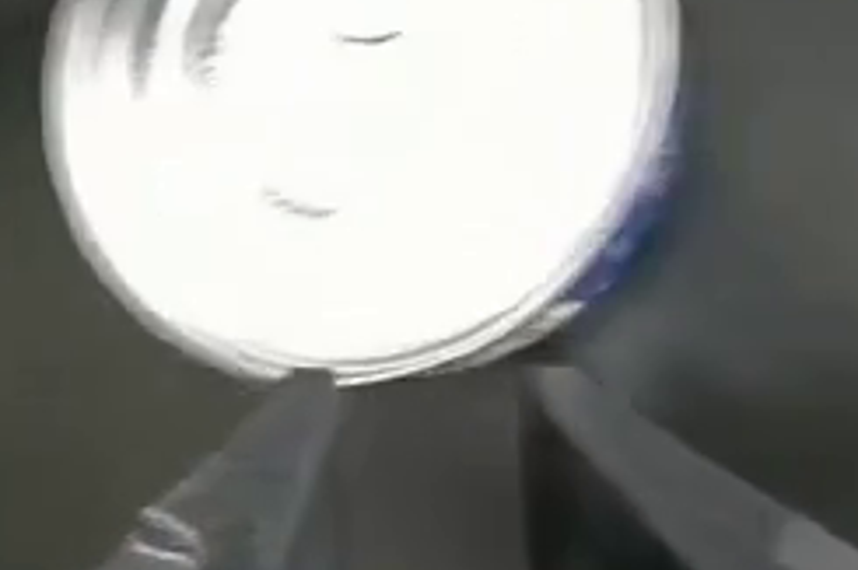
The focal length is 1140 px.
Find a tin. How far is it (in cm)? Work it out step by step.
Pixel: (358, 57)
Endpoints: (47, 66), (677, 66)
Apparent span = 677 - 47 = 630 px
Real span ≈ 8.4 cm
Depth = focal length × real span / apparent span = 1140 × 8.4 / 630 = 15.2 cm
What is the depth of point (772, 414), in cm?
15.8
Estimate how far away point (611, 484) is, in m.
0.079
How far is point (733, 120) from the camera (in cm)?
16.4
